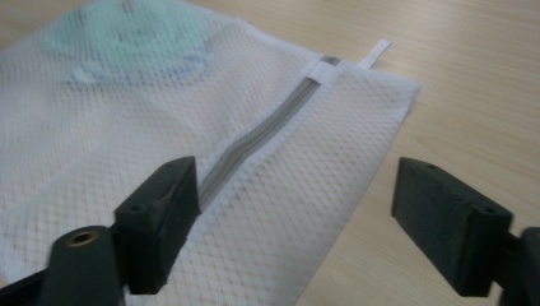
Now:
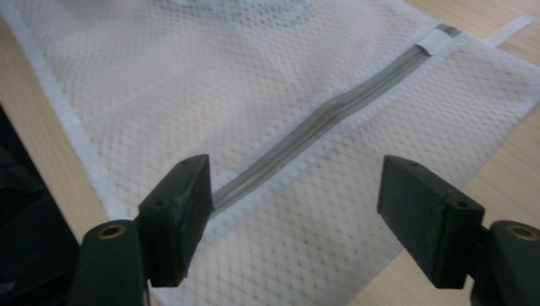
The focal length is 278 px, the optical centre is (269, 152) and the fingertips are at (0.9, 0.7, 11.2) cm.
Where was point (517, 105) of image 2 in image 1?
[396, 111]
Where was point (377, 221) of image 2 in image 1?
[290, 244]
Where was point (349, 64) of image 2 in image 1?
[249, 107]
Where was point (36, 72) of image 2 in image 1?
out of view
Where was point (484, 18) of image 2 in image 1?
[358, 45]
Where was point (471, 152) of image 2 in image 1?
[365, 160]
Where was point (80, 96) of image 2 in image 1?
out of view
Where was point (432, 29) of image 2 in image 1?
[317, 62]
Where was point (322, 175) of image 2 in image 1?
[235, 214]
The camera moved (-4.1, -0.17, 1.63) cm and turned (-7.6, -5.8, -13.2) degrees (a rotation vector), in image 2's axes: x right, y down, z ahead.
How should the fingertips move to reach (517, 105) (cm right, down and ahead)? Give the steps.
In image 1: (396, 111)
Lens distortion: small
With the camera's turn undone = (396, 111) rotated by (7.6, 5.8, 13.2) degrees = (446, 106)
Shift in x = 446 − 517 = -71 px
Pixels from centre = 446 − 269 = 177 px
Depth = (focal length × move right − pixels from centre × move ahead) / shift = (278 × (-4.1) − 177 × 1.63) / (-71) = (-1139.8 − 288.51) / (-71) = -1428.31 / (-71) = 20.1 cm
Right of the camera ≈ 18.1 cm
Down from the camera ≈ -3.5 cm
Offset = (right, down, depth) − fingertips = (18.1, -3.5, 20.1) − (0.9, 0.7, 11.2) = (17.2, -4.2, 8.9) cm
Is that point where the fingertips would close? no
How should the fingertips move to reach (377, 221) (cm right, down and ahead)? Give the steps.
In image 1: (290, 244)
Lens distortion: small
With the camera's turn undone = (290, 244) rotated by (7.6, 5.8, 13.2) degrees = (300, 211)
Shift in x = 300 − 377 = -77 px
Pixels from centre = 300 − 269 = 31 px
Depth = (focal length × move right − pixels from centre × move ahead) / shift = (278 × (-4.1) − 31 × 1.63) / (-77) = (-1139.8 − 50.53) / (-77) = -1190.33 / (-77) = 15.5 cm
Right of the camera = (x − centre x) × depth / focal length = (377 − 269) × 15.5 / 278 = 6.0 cm
Down from the camera = (y − centre y) × depth / focal length = (221 − 152) × 15.5 / 278 = 3.8 cm
Offset = (right, down, depth) − fingertips = (6.0, 3.8, 15.5) − (0.9, 0.7, 11.2) = (5.1, 3.1, 4.3) cm
Is that point where the fingertips would close? no
